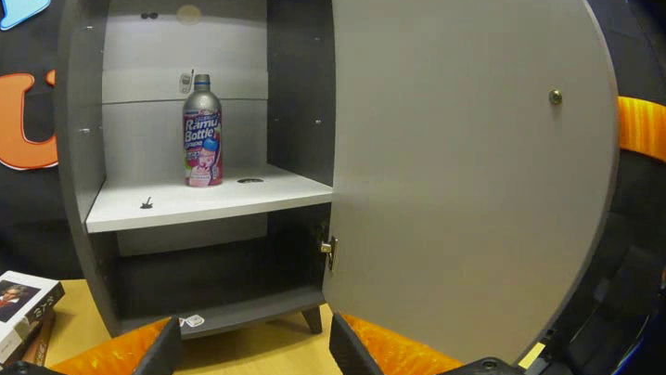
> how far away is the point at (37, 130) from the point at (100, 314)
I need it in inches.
Best guess: 21.8 inches.
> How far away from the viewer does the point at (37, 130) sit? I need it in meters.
0.422 meters or so.
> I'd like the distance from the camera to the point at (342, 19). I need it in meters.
Approximately 0.363 meters.
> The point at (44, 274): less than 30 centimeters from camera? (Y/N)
N
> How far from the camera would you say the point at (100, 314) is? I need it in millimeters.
255 millimeters, roughly.
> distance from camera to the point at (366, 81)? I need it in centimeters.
Estimated at 35.5 centimeters.
